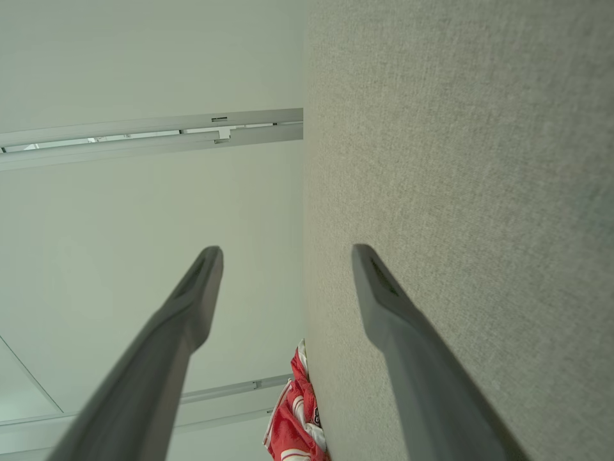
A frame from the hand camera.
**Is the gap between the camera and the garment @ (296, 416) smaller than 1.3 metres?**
yes

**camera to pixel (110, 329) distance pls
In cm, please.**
85.9

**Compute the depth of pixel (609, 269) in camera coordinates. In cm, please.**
10.7

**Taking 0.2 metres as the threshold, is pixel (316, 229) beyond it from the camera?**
yes

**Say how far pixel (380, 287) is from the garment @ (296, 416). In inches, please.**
23.5

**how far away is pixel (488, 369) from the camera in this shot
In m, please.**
0.160

